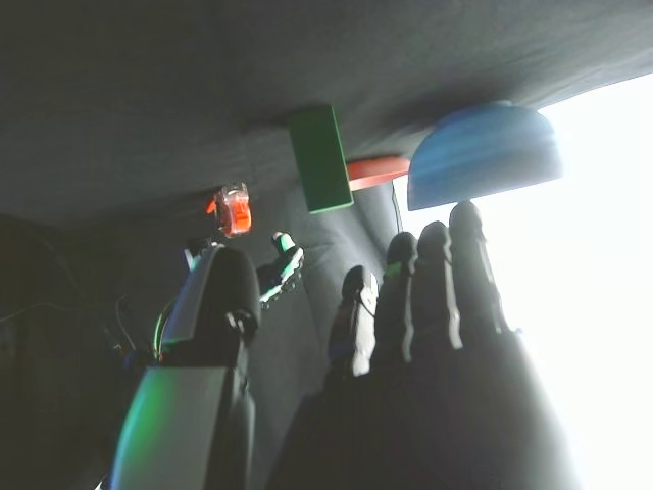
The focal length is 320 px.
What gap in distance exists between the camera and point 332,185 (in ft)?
0.67

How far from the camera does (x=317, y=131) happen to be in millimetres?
199

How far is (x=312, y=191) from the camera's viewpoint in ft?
0.67

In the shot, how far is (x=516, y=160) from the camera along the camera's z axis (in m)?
0.23
